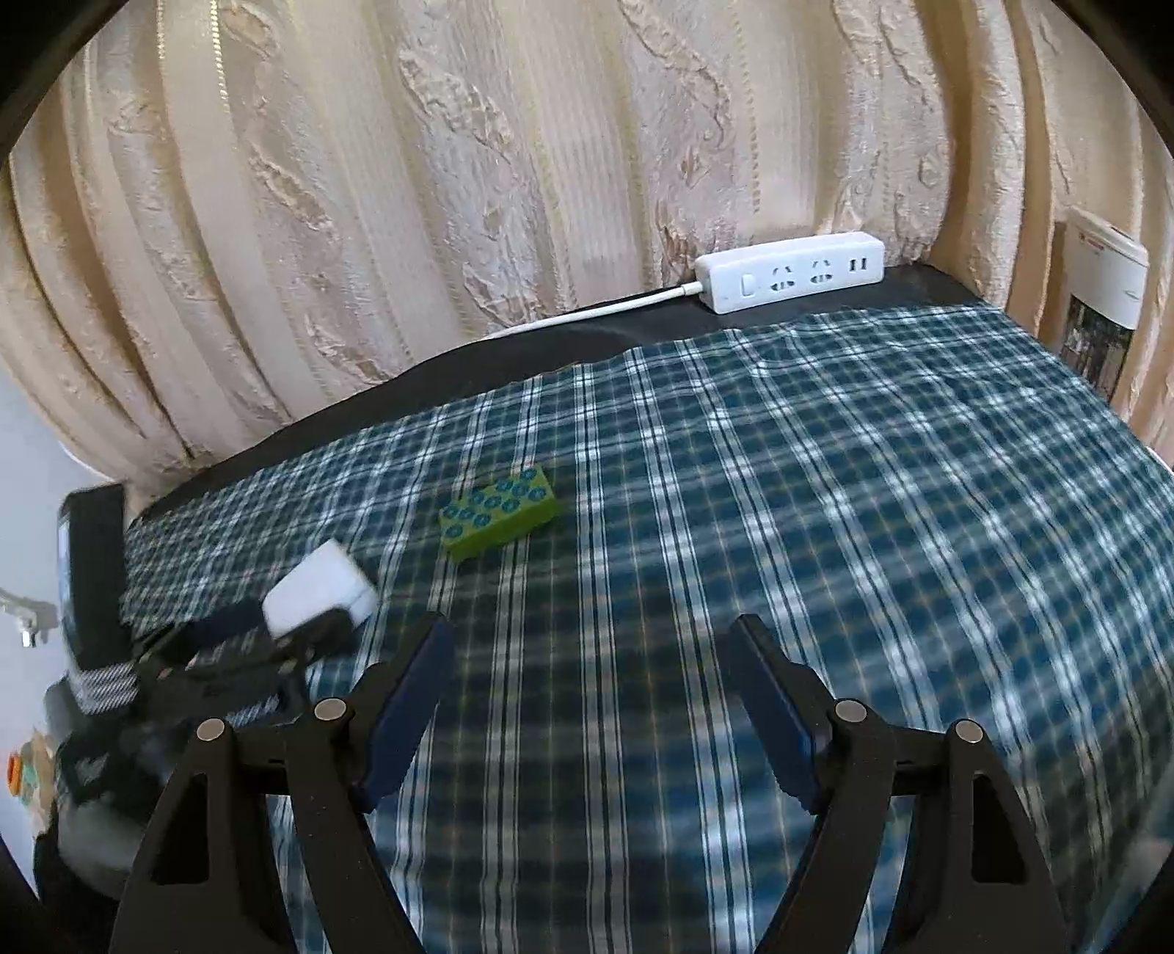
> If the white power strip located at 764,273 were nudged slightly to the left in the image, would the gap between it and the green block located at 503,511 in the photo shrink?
Yes
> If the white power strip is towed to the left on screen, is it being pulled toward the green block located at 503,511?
Yes
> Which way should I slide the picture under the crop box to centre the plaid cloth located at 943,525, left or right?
Left
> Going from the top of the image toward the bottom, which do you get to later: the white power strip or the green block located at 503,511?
The green block
